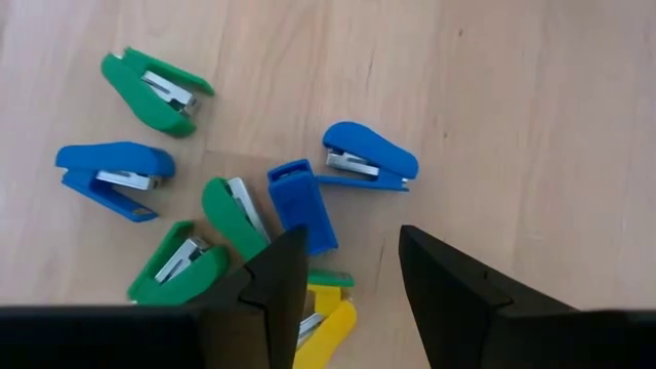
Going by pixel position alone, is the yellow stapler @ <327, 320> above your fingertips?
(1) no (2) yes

(1)

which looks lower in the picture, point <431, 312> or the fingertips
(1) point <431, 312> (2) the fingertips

(1)

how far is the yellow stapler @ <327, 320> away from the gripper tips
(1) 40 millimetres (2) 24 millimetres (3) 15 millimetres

(1)

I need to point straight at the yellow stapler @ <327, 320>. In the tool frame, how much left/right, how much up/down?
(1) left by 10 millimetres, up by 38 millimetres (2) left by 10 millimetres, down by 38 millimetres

(2)

